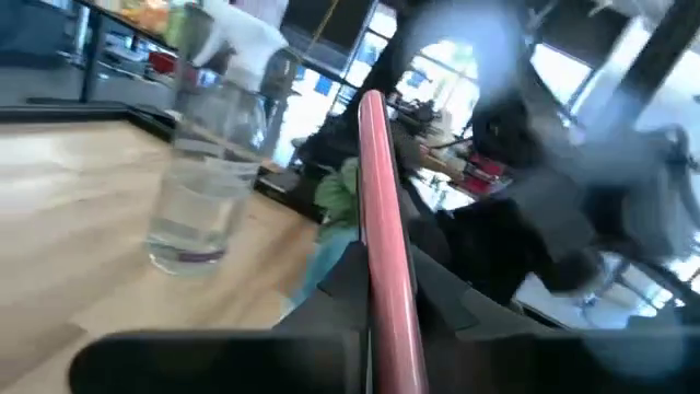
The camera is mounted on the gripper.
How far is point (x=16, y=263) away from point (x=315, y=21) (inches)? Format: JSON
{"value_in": 146.5}
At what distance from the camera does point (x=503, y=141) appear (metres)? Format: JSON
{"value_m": 0.279}
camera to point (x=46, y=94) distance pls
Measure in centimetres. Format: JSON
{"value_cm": 257.1}
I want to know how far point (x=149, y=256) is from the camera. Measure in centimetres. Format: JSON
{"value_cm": 36.3}
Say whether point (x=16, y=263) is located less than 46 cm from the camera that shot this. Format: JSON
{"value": true}
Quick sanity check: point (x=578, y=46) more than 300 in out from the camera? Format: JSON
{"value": false}
